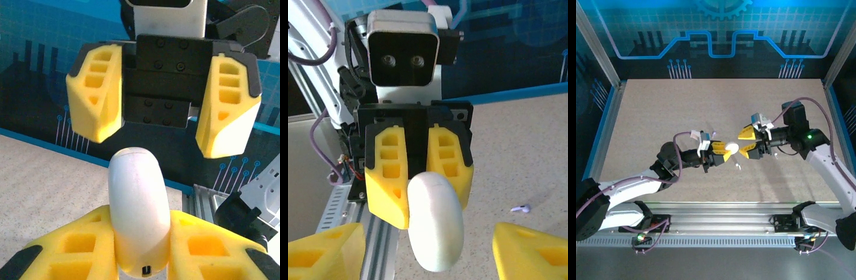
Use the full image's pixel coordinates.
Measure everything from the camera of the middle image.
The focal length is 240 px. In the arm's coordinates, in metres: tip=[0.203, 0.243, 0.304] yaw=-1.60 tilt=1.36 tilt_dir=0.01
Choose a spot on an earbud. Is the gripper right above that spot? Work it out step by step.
Earbud: pixel (523, 208)
Spot straight below the gripper: (432, 251)
Error right in the picture ≈ 0.128 m
Error up in the picture ≈ 0.206 m
Picture right, in the arm's axes = (cos(yaw), sin(yaw)) = (cos(-1.60), sin(-1.60)) = (-0.029, -1.000)
Picture up, in the arm's axes = (-sin(yaw), cos(yaw)) = (1.000, -0.029)
Move = error right * picture right + error up * picture up = 0.128 * (-0.029, -1.000) + 0.206 * (1.000, -0.029) = (0.202, -0.134) m
New position = tip + move = (0.203, 0.243) + (0.202, -0.134) = (0.405, 0.109) m
Distance to move = sqrt(0.202^2 + (-0.134)^2) = 0.242 m
Lined up (within 0.02 m)? 0.242 >= 0.02, so no
